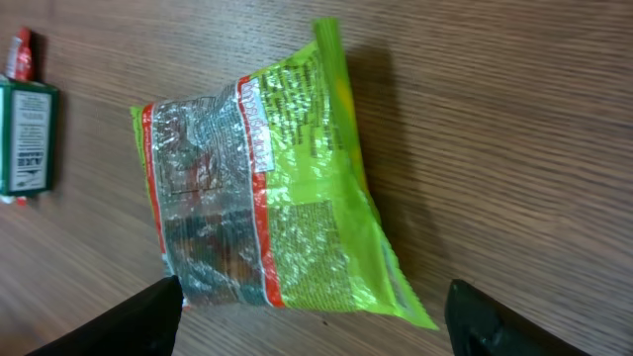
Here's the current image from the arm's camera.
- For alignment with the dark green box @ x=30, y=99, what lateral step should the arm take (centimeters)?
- 22.1 cm left
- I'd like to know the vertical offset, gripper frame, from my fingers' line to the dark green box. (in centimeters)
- 2.4 cm up
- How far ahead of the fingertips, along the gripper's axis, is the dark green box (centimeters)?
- about 17.5 cm
